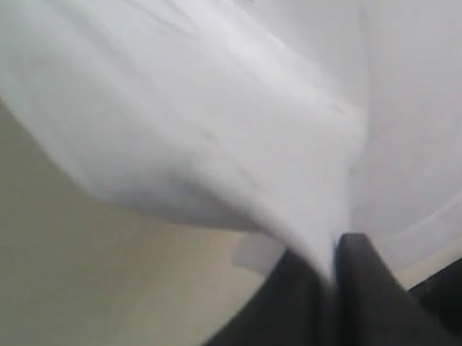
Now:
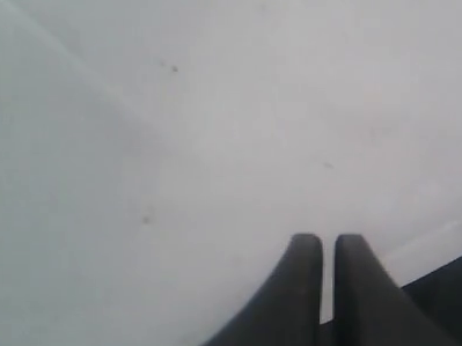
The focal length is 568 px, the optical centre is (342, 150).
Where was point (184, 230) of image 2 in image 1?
[209, 269]
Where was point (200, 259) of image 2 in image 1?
[228, 300]
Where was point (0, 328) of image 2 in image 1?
out of view
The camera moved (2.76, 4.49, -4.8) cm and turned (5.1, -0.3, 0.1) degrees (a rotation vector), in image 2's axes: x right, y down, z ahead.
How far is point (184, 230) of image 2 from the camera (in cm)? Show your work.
Same point in image 1: (209, 269)
Lens distortion: small
Without the rotation = (209, 269) rotated by (-5.1, 0.3, -0.1) degrees = (209, 323)
Shift in y = 323 - 230 = 93 px
Pixels from centre = 323 - 150 = 173 px
Depth = (focal length * move down - pixels from centre * move ahead) / shift = (568 * 4.49 - 173 * (-4.8)) / 93 = (2550.32 - (-830.4)) / 93 = 3380.72 / 93 = 36.4 cm
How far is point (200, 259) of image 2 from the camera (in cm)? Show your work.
Same point in image 1: (228, 300)
Lens distortion: small
Without the rotation = (228, 300) rotated by (-5.1, 0.3, -0.1) degrees = (228, 356)
Shift in y = 356 - 259 = 97 px
Pixels from centre = 356 - 150 = 206 px
Depth = (focal length * move down - pixels from centre * move ahead) / shift = (568 * 4.49 - 206 * (-4.8)) / 97 = (2550.32 - (-988.8)) / 97 = 3539.12 / 97 = 36.5 cm
